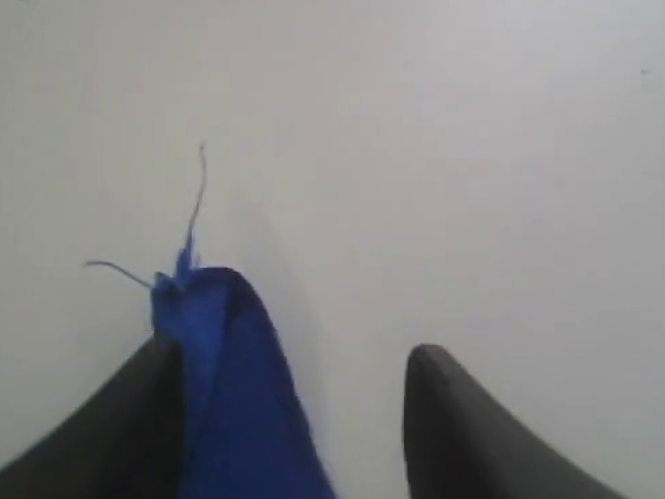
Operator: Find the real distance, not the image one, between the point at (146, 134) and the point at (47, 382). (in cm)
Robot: 8.3 centimetres.
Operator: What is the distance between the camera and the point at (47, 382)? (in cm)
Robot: 19.4 centimetres.
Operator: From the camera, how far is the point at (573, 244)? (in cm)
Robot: 19.8 centimetres.
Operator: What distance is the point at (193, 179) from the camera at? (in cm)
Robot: 21.0 centimetres.
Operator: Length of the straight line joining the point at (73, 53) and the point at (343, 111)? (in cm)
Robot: 9.8 centimetres.
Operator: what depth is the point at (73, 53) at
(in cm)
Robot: 22.6 centimetres.
